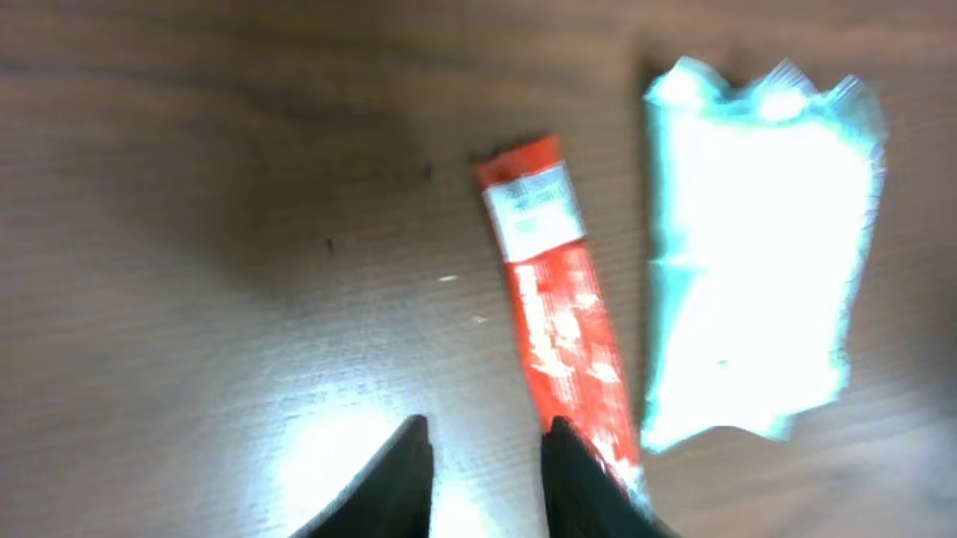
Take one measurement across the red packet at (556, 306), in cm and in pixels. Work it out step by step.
Physical size ~ 10.1 cm
Edge pixels: (520, 148), (589, 443)
Size in pixels = sqrt((589 - 520)**2 + (443 - 148)**2) = 303 px
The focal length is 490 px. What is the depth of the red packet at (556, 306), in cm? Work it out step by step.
Distance = focal length * physical size / size in pixels = 490 * 10.1 / 303 = 16.3 cm
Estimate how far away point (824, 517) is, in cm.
21.9
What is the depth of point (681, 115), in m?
0.152
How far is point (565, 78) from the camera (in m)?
0.154
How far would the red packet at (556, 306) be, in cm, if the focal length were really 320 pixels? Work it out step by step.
Distance = focal length * physical size / size in pixels = 320 * 10.1 / 303 = 10.7 cm
